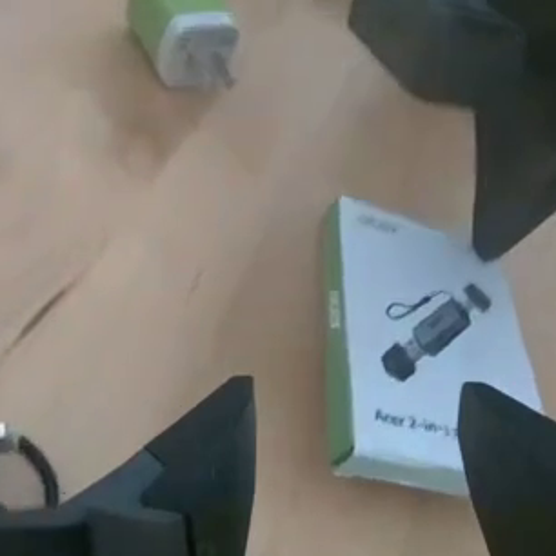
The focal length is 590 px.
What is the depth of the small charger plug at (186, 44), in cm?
24.2
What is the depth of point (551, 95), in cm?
19.9
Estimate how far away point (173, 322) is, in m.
0.21
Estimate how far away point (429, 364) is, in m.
0.22
